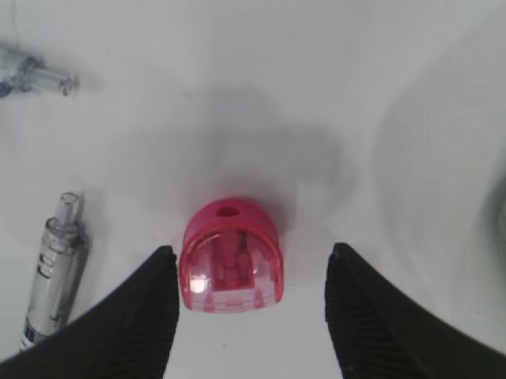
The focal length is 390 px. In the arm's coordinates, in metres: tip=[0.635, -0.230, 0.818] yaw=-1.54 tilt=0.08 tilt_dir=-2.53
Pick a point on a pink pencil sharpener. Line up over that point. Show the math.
Pink pencil sharpener: pixel (231, 256)
Spot straight below the gripper: (249, 237)
Offset right in the image: about -0.006 m
Offset up in the image: about -0.008 m
Image right, in the arm's axes = (cos(yaw), sin(yaw)) = (cos(-1.54), sin(-1.54)) = (0.031, -1.000)
Image up, in the arm's axes = (-sin(yaw), cos(yaw)) = (1.000, 0.031)
Move = offset right * image right + offset up * image up = -0.006 * (0.031, -1.000) + (-0.008) * (1.000, 0.031) = (-0.008, 0.006) m
Target = tip + move = (0.635, -0.230) + (-0.008, 0.006) = (0.627, -0.224) m
Length of the move = sqrt((-0.008)^2 + 0.006^2) = 0.010 m
Lined up before moving (within 0.02 m)? 0.010 < 0.02, so yes
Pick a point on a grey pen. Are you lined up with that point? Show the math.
Grey pen: pixel (56, 268)
Spot straight below the gripper: (249, 237)
Offset right in the image: about -0.068 m
Offset up in the image: about -0.016 m
Image right, in the arm's axes = (cos(yaw), sin(yaw)) = (cos(-1.54), sin(-1.54)) = (0.031, -1.000)
Image up, in the arm's axes = (-sin(yaw), cos(yaw)) = (1.000, 0.031)
Move = offset right * image right + offset up * image up = -0.068 * (0.031, -1.000) + (-0.016) * (1.000, 0.031) = (-0.018, 0.068) m
Target = tip + move = (0.635, -0.230) + (-0.018, 0.068) = (0.617, -0.162) m
Length of the move = sqrt((-0.018)^2 + 0.068^2) = 0.070 m
Lined up (within 0.02 m)? 0.070 >= 0.02, so no
